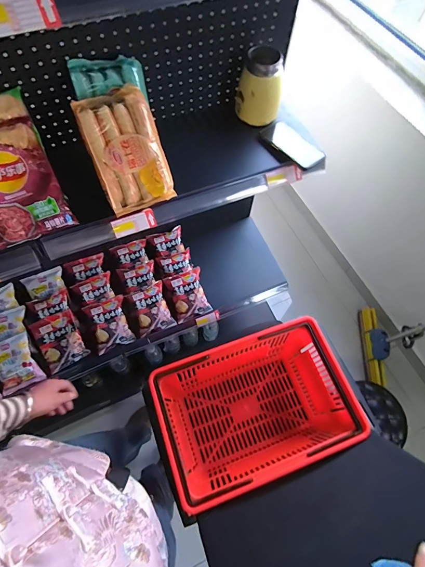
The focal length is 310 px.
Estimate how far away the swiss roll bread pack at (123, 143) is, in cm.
62.5
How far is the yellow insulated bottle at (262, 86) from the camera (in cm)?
75.4
